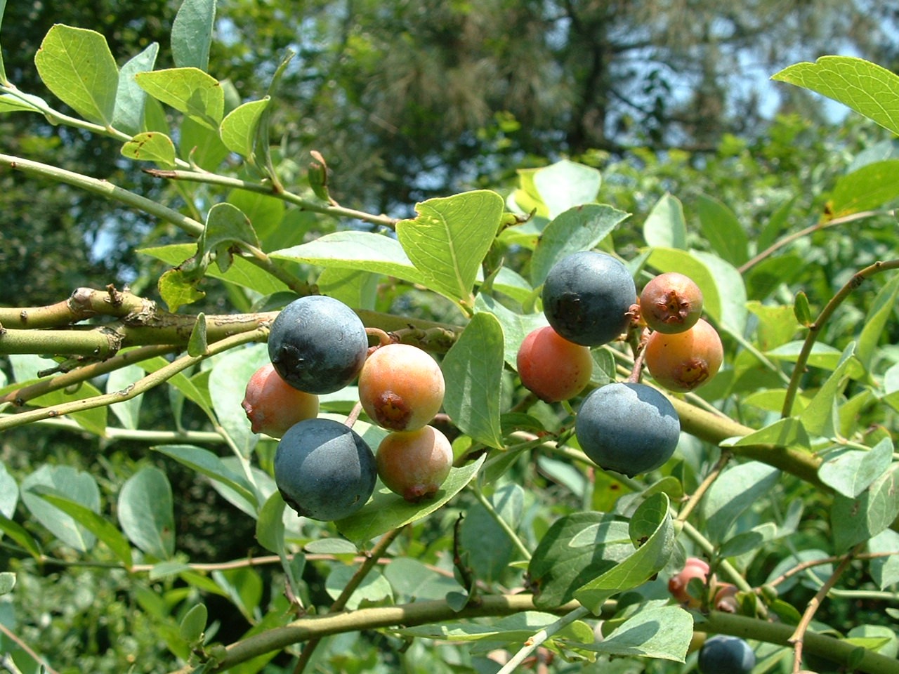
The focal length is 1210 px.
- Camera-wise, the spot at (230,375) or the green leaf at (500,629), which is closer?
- The green leaf at (500,629).
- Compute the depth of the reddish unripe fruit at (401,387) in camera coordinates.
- 15.2 cm.
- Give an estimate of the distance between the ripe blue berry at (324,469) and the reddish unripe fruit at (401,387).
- 1.4 cm.
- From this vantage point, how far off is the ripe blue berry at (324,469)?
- 14.9 cm.
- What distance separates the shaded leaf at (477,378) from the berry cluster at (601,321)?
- 1.9 cm.
